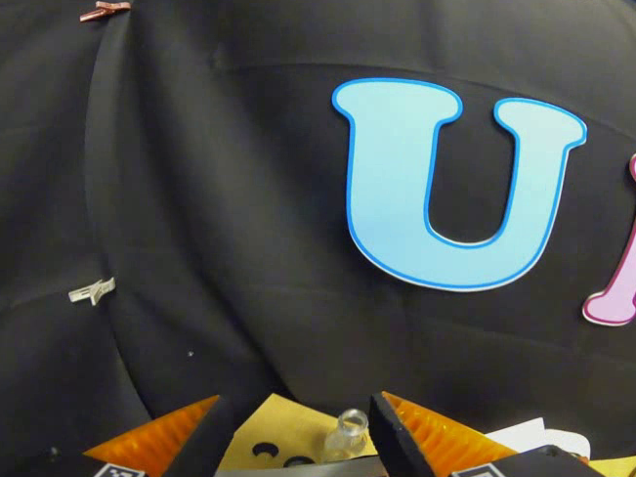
Report the point-to-point distance between point (417, 329) and point (219, 385). Report lengths in cm.
48.5 centimeters.

How much distance separates the camera from point (199, 193)? Report lengths in cm.
48.7 centimeters.

Quick check: how far is point (461, 452) from point (402, 334)? Report lengths in cm.
36.7 centimeters.

camera to point (119, 266) distance pls
Report lengths in cm.
57.3 centimeters.

What's the 3D distance point (199, 193) to point (119, 266)? Report lengths in cm.
28.8 centimeters.

Range to point (402, 334)? Report lengths in cm.
43.5 centimeters.

What's the z-distance of point (219, 385) from the camera? Report lengths in cm.
62.2 centimeters.

